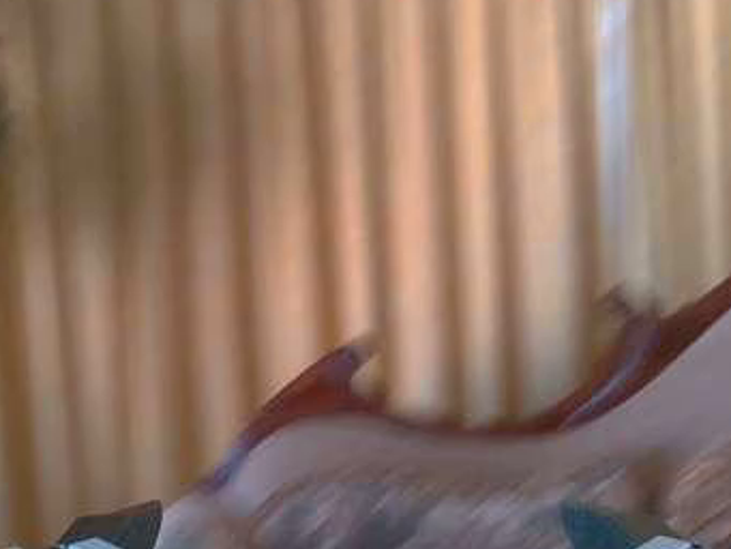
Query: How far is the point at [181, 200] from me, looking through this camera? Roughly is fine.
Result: 8 ft
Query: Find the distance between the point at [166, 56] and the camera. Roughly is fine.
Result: 8 ft
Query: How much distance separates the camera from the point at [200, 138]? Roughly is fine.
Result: 8 ft
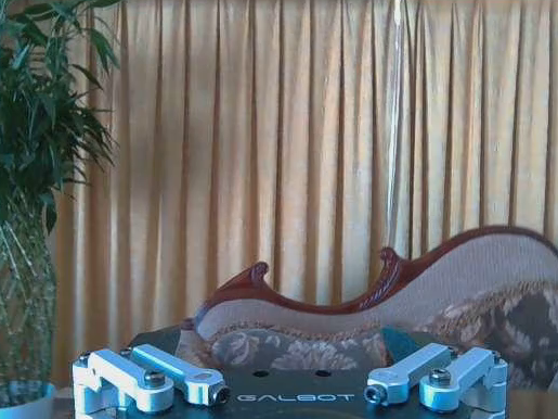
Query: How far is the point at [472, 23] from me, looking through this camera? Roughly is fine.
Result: 8 ft
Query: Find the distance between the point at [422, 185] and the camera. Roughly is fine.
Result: 8 ft
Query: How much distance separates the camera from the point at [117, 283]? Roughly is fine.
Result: 8 ft
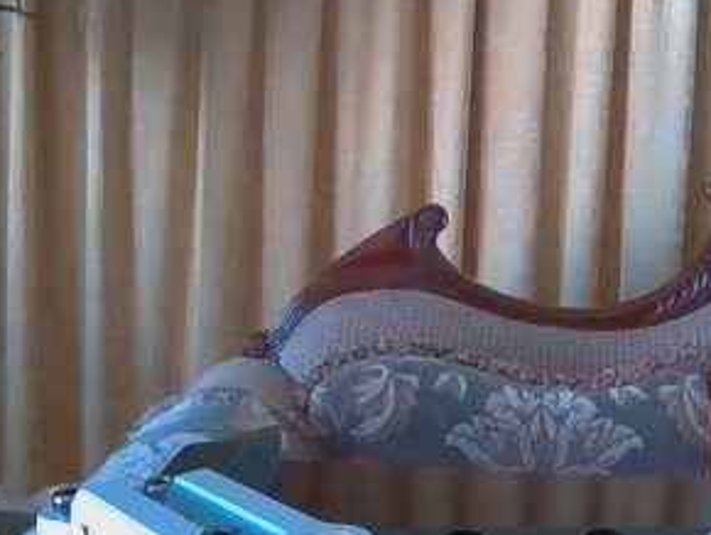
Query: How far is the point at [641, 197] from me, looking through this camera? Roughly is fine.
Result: 8 ft
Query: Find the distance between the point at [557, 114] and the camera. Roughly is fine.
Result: 8 ft
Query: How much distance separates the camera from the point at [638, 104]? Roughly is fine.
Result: 7 ft
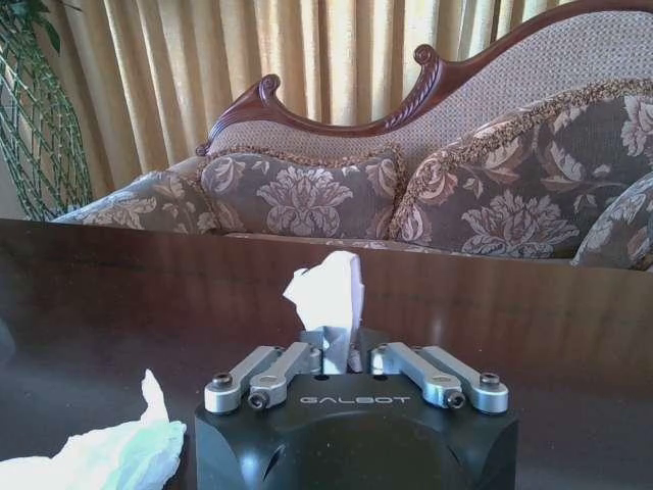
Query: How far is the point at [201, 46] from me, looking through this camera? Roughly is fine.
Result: 7 ft
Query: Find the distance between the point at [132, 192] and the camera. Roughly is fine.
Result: 4 ft
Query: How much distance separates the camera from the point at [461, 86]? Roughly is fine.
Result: 4 ft
